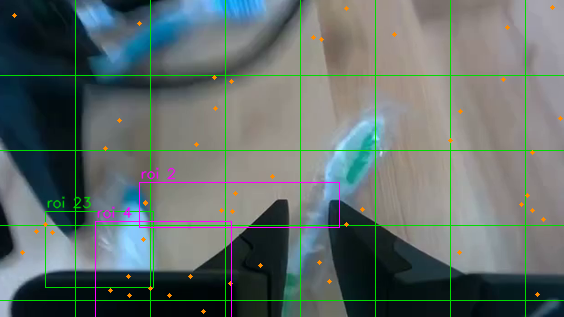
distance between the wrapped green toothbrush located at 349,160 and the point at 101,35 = 17.1 centimeters
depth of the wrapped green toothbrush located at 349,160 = 12.0 centimeters
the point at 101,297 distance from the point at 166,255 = 9.8 centimeters
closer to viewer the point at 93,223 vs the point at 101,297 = the point at 101,297
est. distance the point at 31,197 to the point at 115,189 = 5.4 centimeters
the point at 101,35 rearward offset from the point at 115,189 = 3.8 centimeters
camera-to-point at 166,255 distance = 12.6 centimeters
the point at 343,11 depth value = 14.6 centimeters
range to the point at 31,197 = 15.6 centimeters
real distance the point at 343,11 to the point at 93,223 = 16.0 centimeters
